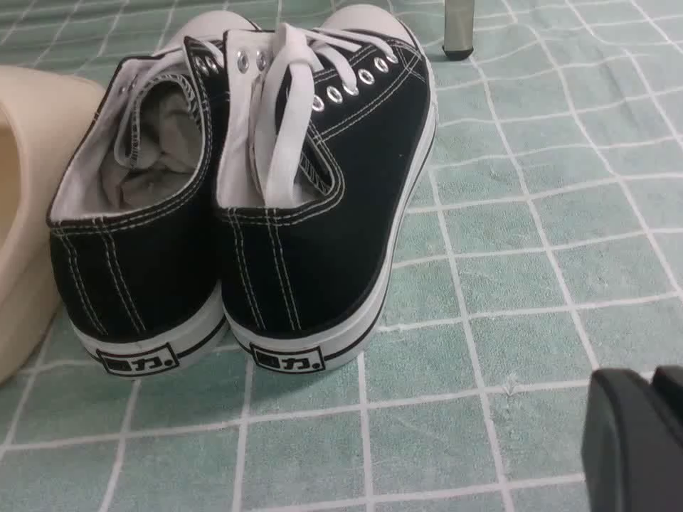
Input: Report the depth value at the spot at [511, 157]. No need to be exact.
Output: Looking through the camera, the spot at [511, 157] is about 370mm away.
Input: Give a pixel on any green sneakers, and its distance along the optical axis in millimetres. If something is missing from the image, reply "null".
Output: null
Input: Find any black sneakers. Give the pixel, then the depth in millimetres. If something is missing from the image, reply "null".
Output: [299, 248], 230mm
